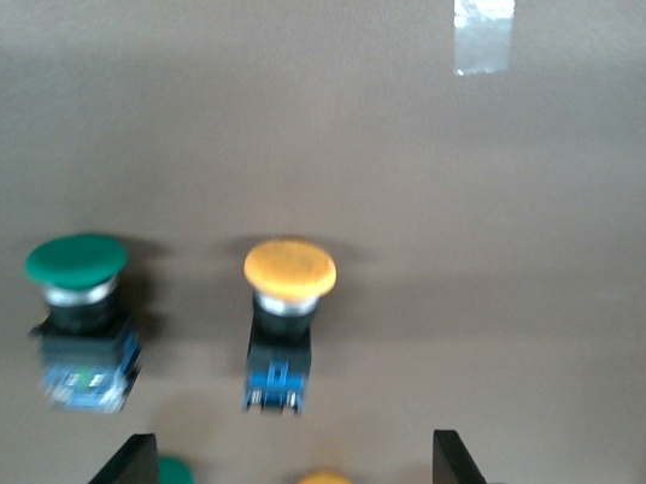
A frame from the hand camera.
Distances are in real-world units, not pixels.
The distance separating the spot at (x=178, y=146) and the spot at (x=351, y=376) is roughly 15 cm.
The z-distance from the camera to the spot at (x=178, y=146) is 20 cm.
From where the picture was taken, the spot at (x=465, y=28) is about 19 cm away.
The spot at (x=351, y=376) appears at a camera distance of 25 cm.
